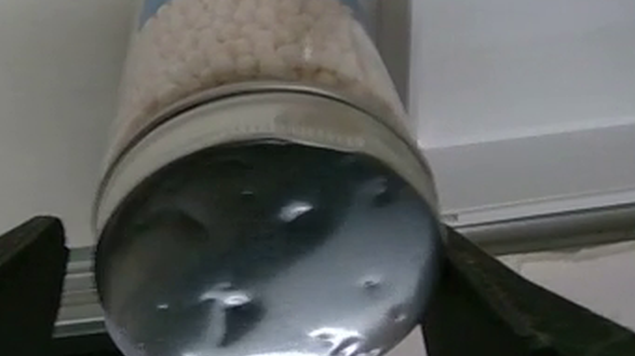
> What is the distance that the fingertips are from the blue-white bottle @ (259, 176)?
45 millimeters
